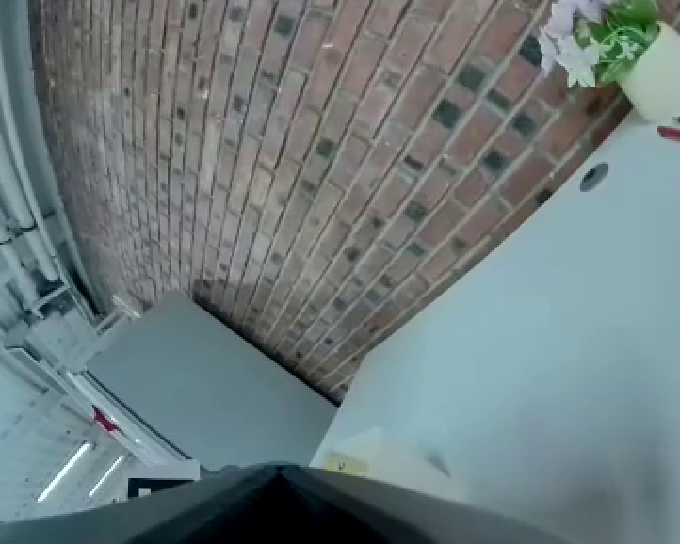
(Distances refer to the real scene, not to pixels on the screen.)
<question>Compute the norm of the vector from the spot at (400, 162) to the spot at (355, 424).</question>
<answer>About 54.6 cm.</answer>
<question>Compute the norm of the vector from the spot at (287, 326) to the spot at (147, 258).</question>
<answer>About 76.2 cm.</answer>
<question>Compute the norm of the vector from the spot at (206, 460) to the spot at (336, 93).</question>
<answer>About 103.0 cm.</answer>
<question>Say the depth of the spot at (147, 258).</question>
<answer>About 114.0 cm.</answer>
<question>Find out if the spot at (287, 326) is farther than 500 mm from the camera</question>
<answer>Yes.</answer>
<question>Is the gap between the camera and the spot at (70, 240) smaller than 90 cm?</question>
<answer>No.</answer>
